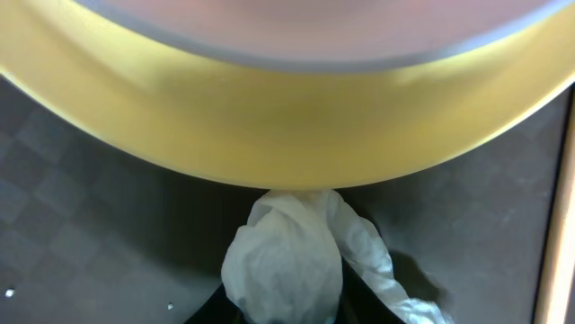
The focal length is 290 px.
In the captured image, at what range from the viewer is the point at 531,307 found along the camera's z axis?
107 mm

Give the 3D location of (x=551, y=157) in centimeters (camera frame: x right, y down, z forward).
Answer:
(8.6, -0.2, 9.5)

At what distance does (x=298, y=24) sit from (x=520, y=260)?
0.362 ft

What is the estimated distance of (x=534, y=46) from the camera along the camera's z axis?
2.92 inches

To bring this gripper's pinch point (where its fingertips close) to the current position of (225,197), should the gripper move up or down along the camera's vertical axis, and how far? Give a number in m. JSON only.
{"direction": "up", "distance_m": 0.023}

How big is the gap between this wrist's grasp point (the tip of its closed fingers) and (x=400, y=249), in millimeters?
39

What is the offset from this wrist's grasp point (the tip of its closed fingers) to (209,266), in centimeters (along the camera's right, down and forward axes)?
(-2.6, 0.1, 0.2)

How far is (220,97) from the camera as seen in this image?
83 millimetres

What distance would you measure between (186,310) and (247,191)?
0.05m

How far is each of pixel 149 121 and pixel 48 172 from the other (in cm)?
4.2

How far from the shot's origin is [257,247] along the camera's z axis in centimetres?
7.2

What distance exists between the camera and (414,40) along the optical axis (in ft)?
0.26

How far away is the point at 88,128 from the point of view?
0.06m

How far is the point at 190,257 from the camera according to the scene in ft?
0.32

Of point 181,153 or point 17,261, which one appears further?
point 17,261

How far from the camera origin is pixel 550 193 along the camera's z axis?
9.8cm

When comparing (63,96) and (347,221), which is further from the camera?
(347,221)

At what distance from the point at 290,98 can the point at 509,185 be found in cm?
7.9

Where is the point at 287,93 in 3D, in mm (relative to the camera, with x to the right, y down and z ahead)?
(0, -20, 84)

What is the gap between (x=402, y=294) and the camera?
0.332 feet

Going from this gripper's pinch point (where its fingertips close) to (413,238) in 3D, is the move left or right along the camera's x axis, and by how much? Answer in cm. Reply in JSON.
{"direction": "right", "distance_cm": 4.3}

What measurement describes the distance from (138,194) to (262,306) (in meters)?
0.05

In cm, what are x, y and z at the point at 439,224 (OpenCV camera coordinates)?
(5.1, 2.1, 9.8)

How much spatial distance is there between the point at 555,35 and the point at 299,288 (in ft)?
0.29

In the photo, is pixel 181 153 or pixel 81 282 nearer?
pixel 181 153
